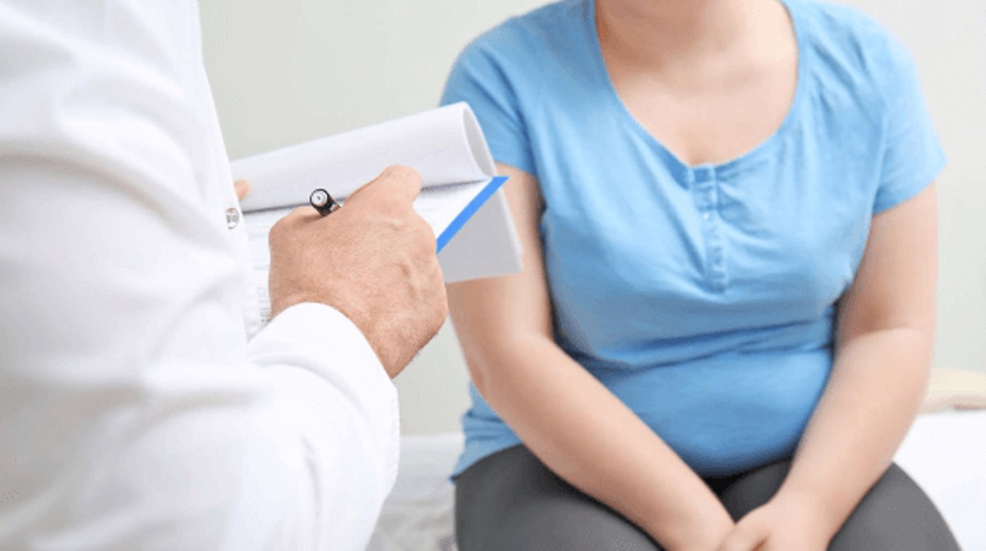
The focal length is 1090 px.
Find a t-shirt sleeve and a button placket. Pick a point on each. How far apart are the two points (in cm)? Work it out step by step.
T-shirt sleeve: pixel (904, 132), depth ≈ 103.0 cm
Button placket: pixel (711, 227), depth ≈ 101.0 cm
Difference in the image plane ≈ 20.8 cm
Depth difference = 103.0 - 101.0 = 2.0 cm
Straight-line distance = sqrt(difference in the image plane^2 + depth difference^2) = sqrt(20.8^2 + 2.0^2) = 20.9 cm
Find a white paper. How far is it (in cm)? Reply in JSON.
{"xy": [364, 162], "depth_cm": 88.2}
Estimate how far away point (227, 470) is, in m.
0.552
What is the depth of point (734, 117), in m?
1.034
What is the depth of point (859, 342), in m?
1.025
